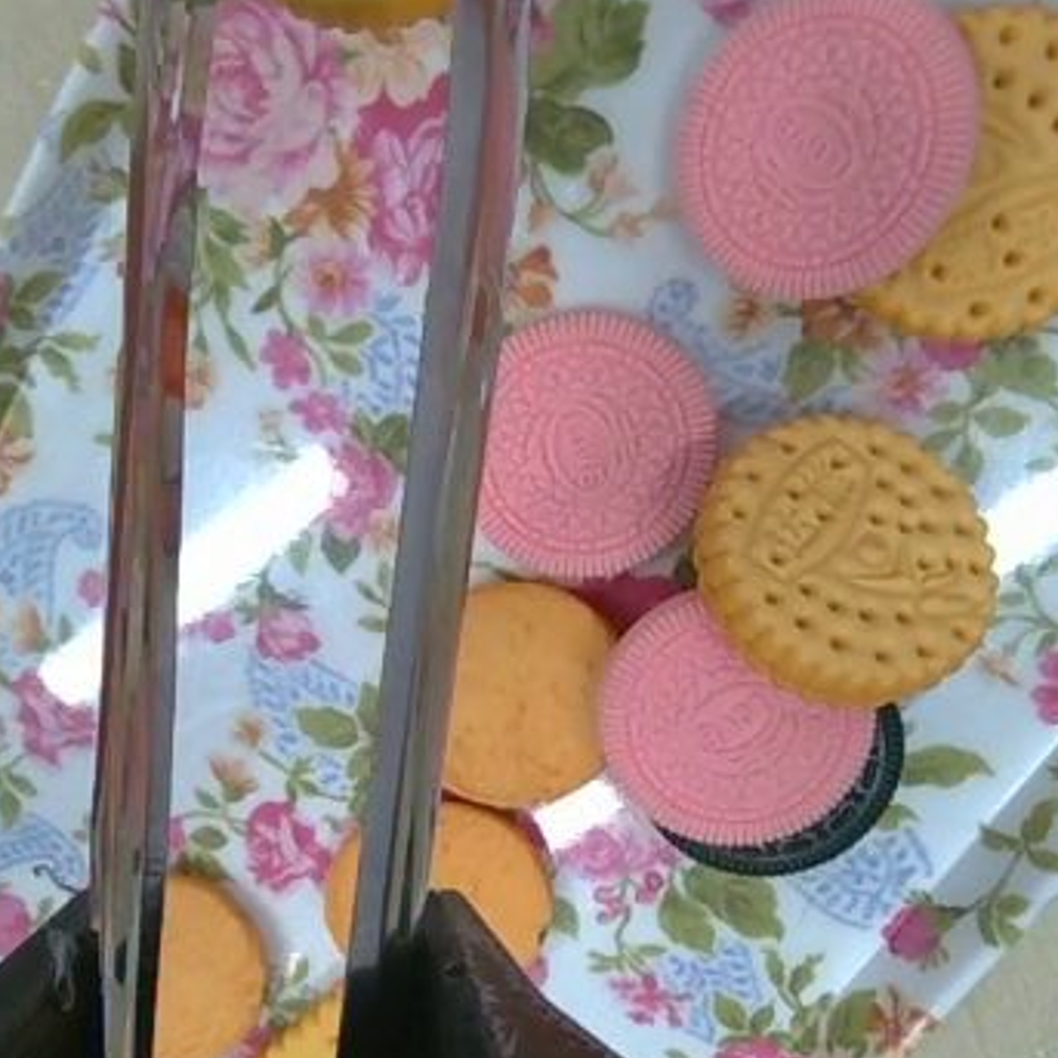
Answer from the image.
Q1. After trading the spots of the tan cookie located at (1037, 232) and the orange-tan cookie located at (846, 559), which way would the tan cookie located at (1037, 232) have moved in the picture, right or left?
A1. left

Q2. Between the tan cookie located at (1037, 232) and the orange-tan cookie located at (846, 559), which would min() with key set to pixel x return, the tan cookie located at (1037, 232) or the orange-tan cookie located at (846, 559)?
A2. the orange-tan cookie

